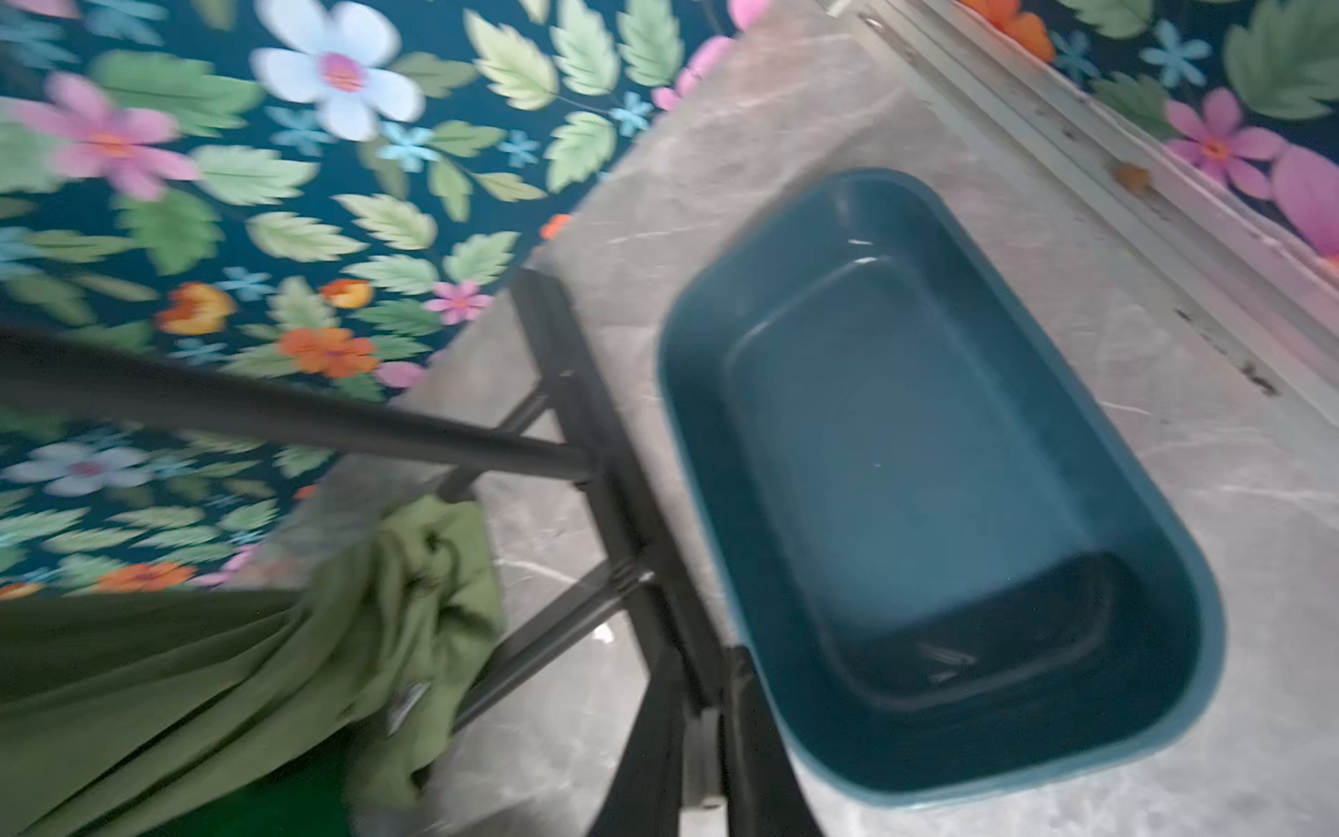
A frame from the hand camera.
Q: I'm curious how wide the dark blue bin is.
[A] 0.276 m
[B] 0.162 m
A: B
